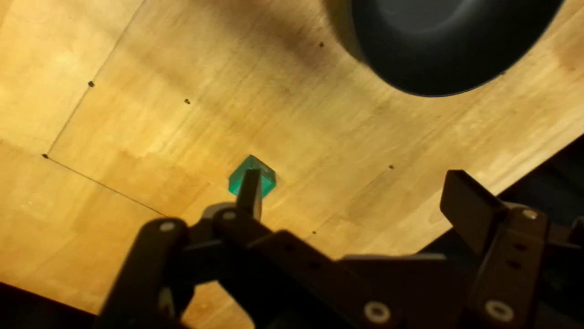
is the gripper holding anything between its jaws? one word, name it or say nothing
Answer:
Nothing
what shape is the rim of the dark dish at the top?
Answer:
round, curved
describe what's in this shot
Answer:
A wrist camera view of a wooden surface with a small teal-green block near a black gripper and part of a black bowl at the top.
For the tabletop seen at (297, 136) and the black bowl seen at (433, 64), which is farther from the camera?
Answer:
The tabletop.
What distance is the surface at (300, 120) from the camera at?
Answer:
378 millimetres.
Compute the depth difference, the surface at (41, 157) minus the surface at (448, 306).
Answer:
290 millimetres.
